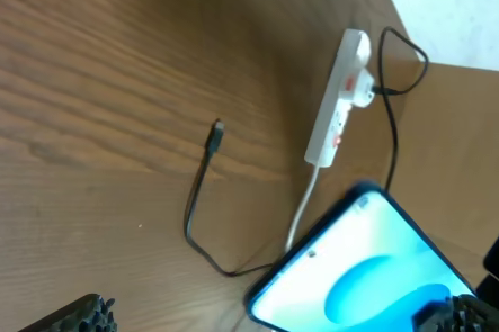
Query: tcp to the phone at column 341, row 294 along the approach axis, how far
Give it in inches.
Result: About 2.1 inches.
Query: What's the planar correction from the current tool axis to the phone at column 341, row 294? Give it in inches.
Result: Right 1.2 inches, down 1.6 inches.
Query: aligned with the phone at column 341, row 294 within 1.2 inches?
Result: Nope.
